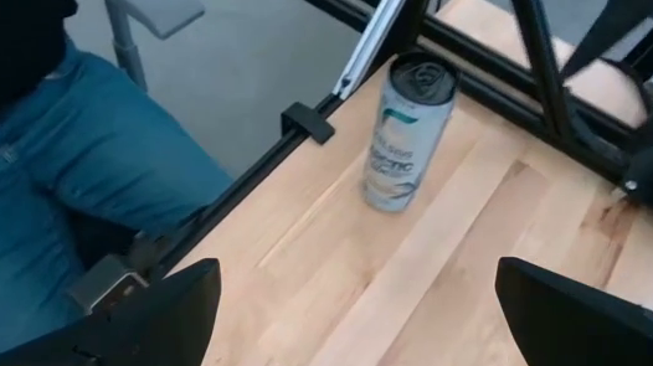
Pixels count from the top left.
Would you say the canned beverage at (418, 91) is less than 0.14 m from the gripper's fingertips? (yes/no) No
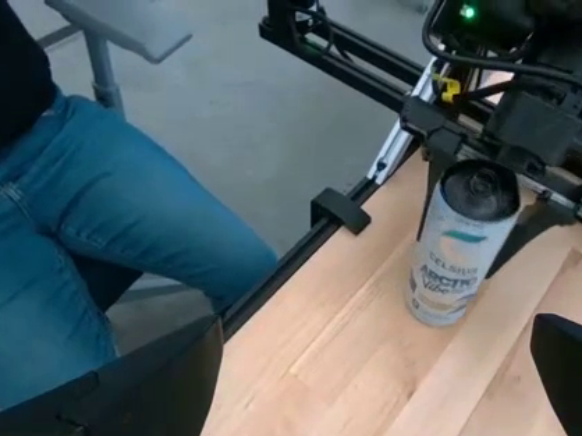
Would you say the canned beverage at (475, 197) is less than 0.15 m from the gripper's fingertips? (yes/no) No
